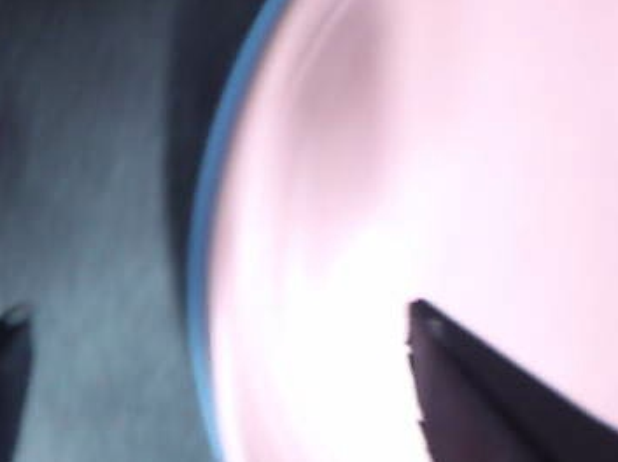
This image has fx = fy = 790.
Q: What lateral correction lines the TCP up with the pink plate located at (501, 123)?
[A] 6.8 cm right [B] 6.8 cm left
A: A
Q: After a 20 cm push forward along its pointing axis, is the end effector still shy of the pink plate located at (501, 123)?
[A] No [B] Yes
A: A
